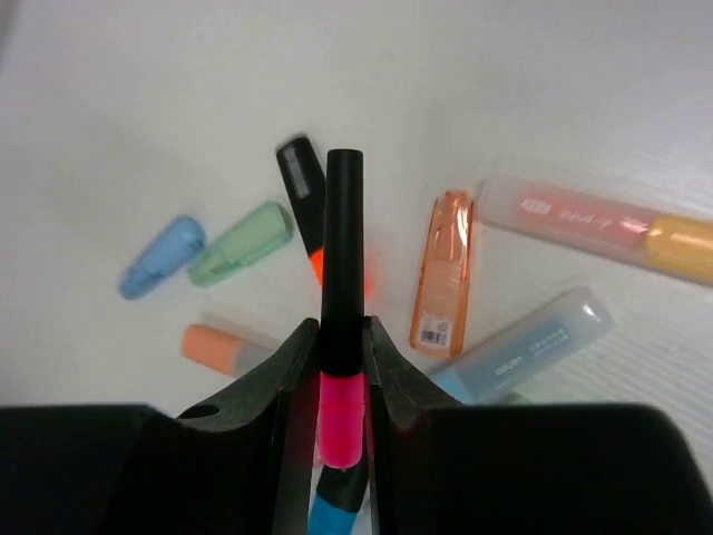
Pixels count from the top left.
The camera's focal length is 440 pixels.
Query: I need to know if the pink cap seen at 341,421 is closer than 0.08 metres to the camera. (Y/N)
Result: N
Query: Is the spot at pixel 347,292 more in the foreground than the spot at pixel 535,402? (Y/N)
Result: Y
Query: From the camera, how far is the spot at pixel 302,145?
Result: The estimated depth of the spot at pixel 302,145 from the camera is 0.264 metres.
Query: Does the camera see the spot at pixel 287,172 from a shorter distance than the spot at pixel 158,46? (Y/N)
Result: Y
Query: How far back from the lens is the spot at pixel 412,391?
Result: The spot at pixel 412,391 is at a depth of 0.083 metres.
